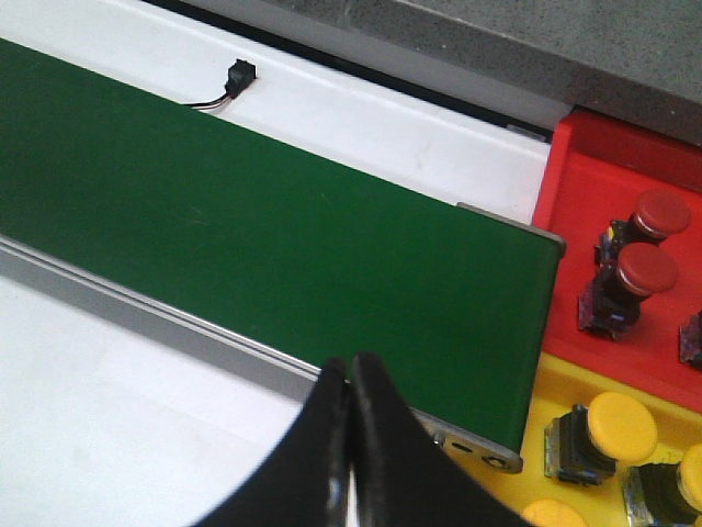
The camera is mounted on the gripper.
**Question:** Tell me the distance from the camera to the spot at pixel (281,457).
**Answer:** That's 7.7 cm.

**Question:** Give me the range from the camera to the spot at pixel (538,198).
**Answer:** Estimated at 44.0 cm.

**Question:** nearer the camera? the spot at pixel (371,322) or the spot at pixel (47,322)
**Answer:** Looks like the spot at pixel (371,322).

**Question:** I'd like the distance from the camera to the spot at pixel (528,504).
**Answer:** Its depth is about 34.1 cm.

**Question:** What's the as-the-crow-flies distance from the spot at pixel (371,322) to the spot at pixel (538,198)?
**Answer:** I get 20.0 cm.

